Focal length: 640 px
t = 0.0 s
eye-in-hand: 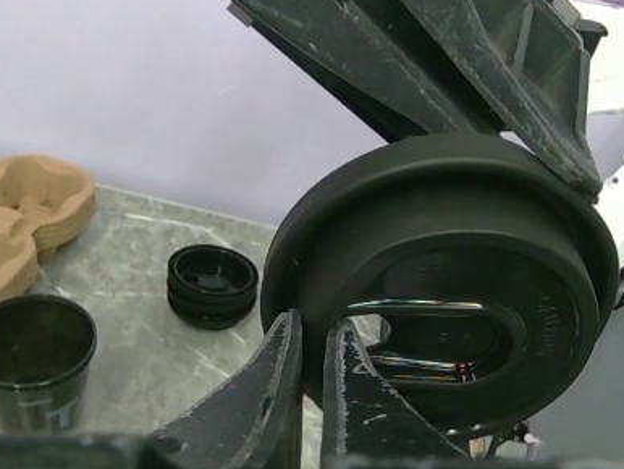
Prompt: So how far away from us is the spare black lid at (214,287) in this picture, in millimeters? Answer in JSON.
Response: {"result_mm": 636}

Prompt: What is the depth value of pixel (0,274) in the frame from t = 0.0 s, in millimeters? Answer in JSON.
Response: {"result_mm": 550}

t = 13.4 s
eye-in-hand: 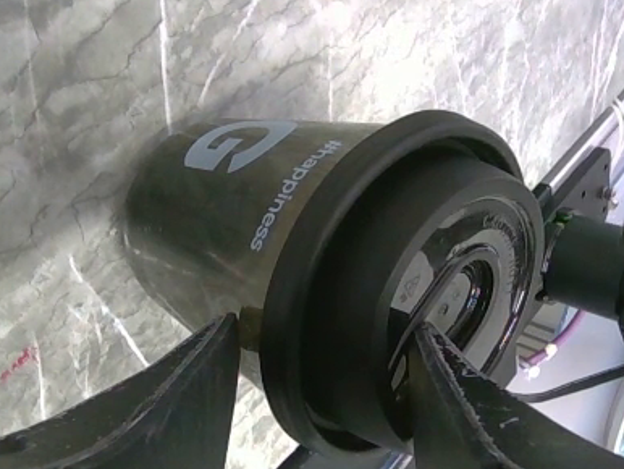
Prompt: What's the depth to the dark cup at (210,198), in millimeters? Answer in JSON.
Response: {"result_mm": 164}

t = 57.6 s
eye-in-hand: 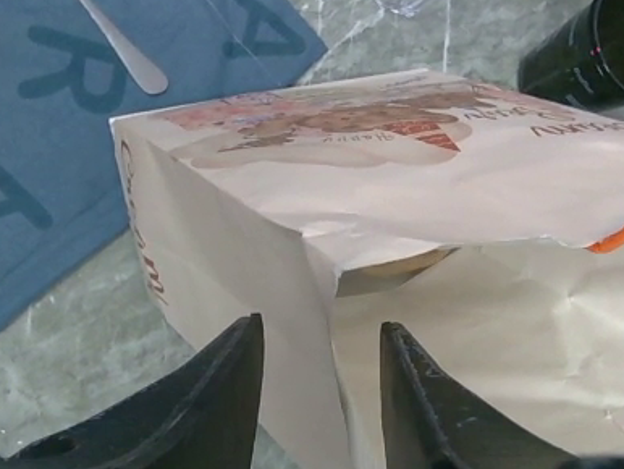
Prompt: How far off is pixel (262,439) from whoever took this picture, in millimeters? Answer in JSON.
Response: {"result_mm": 402}

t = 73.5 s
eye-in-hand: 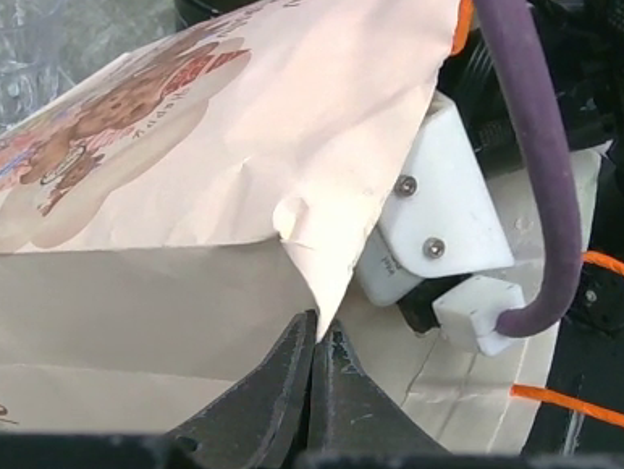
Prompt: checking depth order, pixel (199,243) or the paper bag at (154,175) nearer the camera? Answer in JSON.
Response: {"result": "pixel (199,243)"}

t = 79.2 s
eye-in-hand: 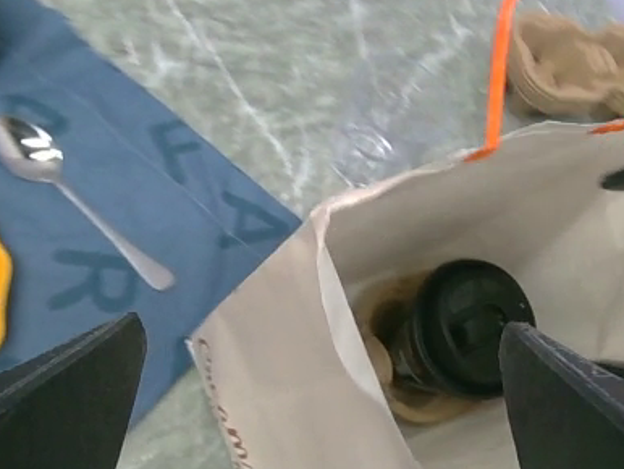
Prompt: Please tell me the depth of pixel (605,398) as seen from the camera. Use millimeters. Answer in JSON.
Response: {"result_mm": 93}

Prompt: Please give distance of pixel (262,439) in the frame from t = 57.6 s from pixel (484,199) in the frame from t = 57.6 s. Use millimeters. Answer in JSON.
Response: {"result_mm": 279}

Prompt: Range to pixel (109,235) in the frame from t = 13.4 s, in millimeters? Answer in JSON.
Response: {"result_mm": 200}

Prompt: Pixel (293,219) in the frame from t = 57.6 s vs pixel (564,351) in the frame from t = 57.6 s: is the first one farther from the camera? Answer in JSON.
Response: {"result": false}

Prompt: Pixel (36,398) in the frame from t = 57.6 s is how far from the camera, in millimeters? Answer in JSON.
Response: {"result_mm": 359}

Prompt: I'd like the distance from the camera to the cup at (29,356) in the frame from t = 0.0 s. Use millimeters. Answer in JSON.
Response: {"result_mm": 510}

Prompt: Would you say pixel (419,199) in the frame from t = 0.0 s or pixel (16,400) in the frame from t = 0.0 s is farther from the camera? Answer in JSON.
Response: {"result": "pixel (16,400) in the frame from t = 0.0 s"}

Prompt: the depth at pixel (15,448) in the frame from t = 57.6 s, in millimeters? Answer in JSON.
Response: {"result_mm": 352}

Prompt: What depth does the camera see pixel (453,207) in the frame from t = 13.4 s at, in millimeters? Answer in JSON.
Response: {"result_mm": 136}

